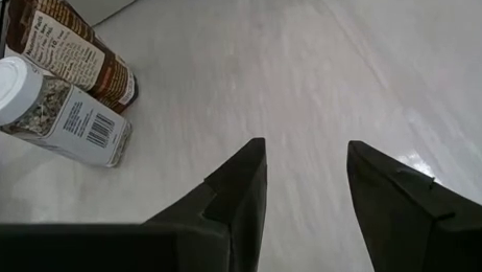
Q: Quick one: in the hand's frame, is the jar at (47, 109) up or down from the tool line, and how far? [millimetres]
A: 31 millimetres down
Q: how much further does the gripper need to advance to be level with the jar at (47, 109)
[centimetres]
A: 10.7 centimetres
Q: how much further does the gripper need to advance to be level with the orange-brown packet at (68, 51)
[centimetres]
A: 15.5 centimetres
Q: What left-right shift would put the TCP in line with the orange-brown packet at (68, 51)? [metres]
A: 0.170 metres left
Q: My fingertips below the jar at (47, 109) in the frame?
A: yes
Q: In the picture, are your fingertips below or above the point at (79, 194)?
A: above
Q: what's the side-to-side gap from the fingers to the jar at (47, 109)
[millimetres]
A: 161 millimetres left
